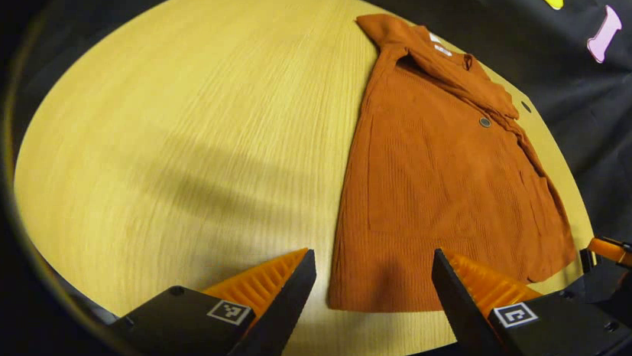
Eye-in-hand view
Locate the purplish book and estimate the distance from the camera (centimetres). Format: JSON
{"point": null, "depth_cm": null}
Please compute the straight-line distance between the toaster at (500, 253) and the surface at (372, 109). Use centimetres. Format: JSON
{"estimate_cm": null}
